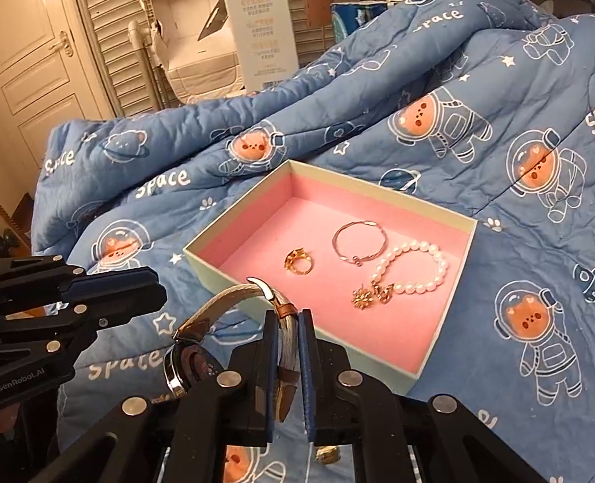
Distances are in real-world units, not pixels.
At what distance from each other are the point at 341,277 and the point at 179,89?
111.3cm

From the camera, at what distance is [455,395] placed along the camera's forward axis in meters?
0.175

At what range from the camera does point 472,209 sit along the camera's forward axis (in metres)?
0.296

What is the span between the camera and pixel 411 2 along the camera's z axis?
1.086 feet

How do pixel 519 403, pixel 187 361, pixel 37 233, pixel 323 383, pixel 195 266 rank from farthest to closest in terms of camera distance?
pixel 37 233 → pixel 195 266 → pixel 519 403 → pixel 187 361 → pixel 323 383

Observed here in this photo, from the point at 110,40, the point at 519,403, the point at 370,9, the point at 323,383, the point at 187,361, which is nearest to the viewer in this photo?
the point at 323,383

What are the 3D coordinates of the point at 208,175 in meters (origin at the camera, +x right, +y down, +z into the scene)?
(-0.103, -0.078, 0.343)

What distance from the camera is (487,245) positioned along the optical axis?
26.3cm

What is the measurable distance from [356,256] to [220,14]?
1.922ft

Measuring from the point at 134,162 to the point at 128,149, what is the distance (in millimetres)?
19

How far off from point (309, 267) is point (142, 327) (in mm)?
160

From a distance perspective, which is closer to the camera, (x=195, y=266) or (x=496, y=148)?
(x=195, y=266)

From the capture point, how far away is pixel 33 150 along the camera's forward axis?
1.531 m

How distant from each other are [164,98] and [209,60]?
0.277 metres

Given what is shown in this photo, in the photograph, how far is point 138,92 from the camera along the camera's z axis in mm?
1155

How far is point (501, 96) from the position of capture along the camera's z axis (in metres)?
0.233

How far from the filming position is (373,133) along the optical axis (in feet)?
1.082

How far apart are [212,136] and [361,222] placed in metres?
0.208

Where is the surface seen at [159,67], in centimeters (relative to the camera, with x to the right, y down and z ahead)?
(-56.2, -71.7, 102.5)

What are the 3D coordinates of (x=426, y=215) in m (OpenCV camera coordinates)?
(0.114, -0.023, 0.255)

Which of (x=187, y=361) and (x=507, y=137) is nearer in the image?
(x=187, y=361)

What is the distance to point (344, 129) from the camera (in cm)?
34.4

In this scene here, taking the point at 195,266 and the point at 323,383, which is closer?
the point at 323,383
